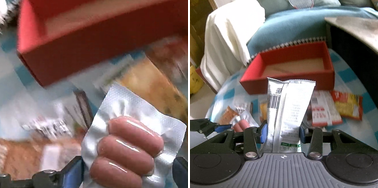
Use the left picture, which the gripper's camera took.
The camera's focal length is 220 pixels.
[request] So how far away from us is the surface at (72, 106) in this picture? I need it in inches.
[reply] 9.6 inches
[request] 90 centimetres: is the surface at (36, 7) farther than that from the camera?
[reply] No
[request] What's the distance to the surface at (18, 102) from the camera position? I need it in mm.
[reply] 294 millimetres
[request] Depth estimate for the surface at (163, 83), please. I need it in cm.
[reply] 21.0 centimetres
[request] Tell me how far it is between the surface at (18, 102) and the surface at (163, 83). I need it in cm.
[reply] 19.9 centimetres
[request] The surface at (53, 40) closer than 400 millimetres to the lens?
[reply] Yes
